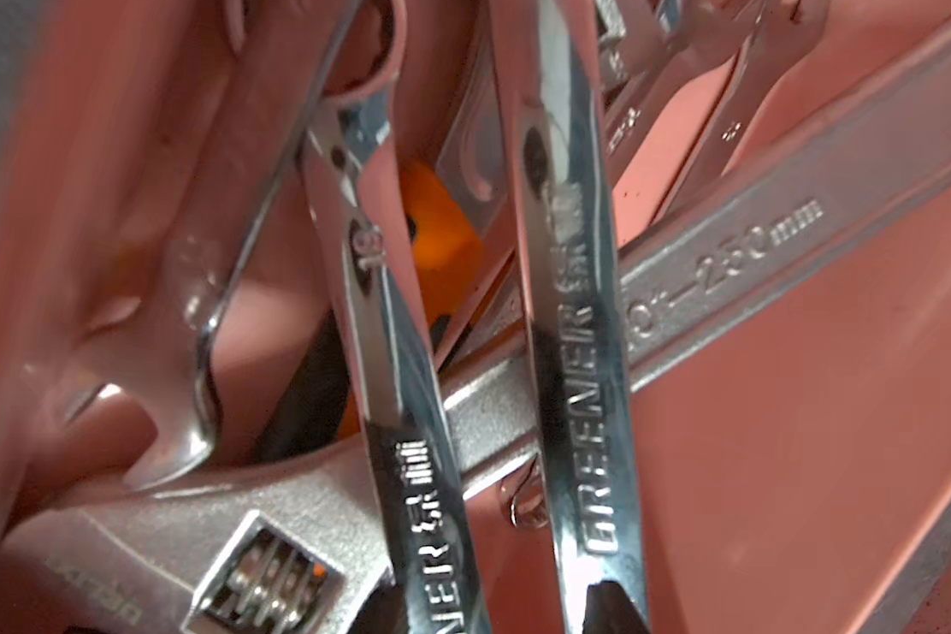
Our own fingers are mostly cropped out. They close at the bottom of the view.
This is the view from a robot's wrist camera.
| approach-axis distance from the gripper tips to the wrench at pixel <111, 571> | 1.0 centimetres |
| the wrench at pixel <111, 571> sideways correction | 7.0 centimetres to the left |
